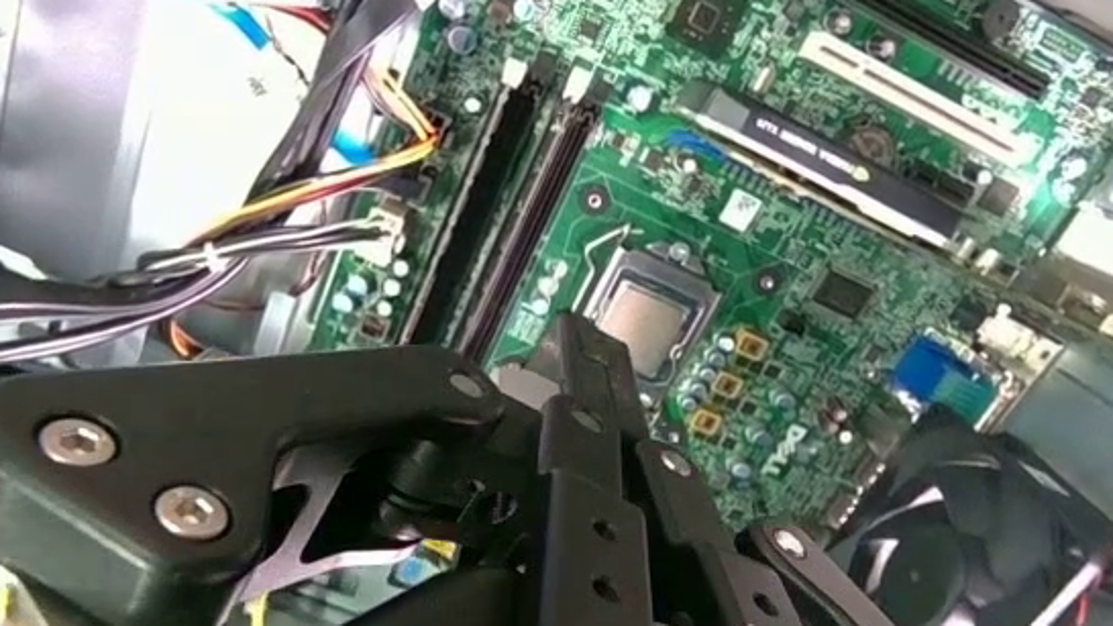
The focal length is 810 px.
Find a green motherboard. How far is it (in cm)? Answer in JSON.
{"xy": [777, 155], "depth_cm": 22.5}
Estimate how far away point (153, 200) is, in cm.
32.4
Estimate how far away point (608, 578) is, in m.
0.09
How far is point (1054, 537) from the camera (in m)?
0.22
